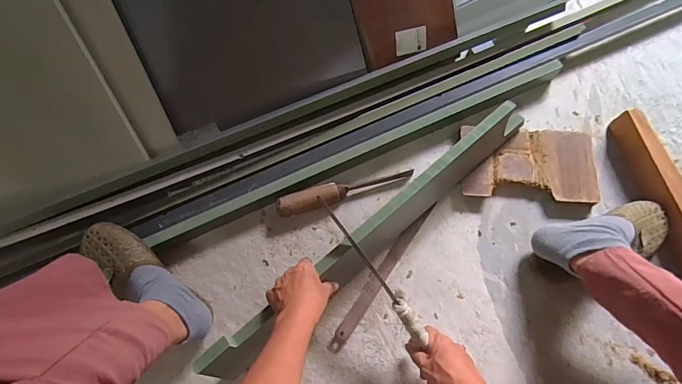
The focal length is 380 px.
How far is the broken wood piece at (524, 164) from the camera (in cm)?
63.8
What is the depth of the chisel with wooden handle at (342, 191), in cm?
62.7
